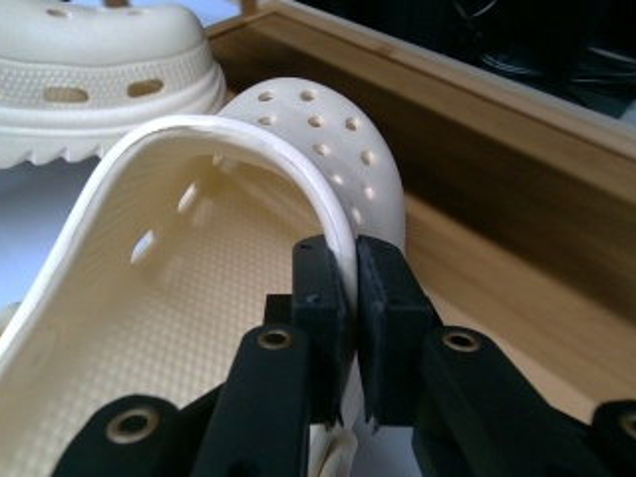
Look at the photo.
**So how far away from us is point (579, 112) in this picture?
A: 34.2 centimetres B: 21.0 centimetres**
A: 34.2 centimetres

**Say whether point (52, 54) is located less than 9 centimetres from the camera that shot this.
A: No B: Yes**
A: No

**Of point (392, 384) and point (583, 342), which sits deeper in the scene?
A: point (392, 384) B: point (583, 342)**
B: point (583, 342)

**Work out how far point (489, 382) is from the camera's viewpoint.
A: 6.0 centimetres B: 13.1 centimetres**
A: 6.0 centimetres

